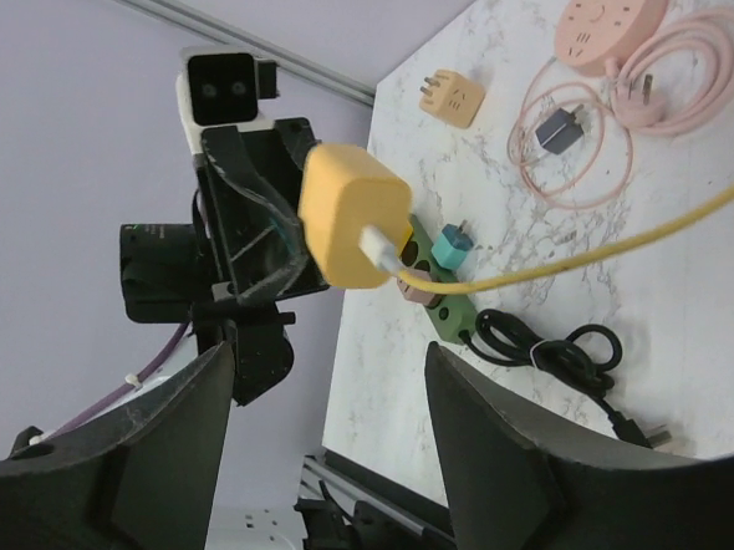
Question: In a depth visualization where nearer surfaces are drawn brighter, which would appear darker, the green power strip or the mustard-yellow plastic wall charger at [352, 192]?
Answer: the green power strip

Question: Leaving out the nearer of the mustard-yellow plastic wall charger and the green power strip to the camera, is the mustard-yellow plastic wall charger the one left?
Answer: no

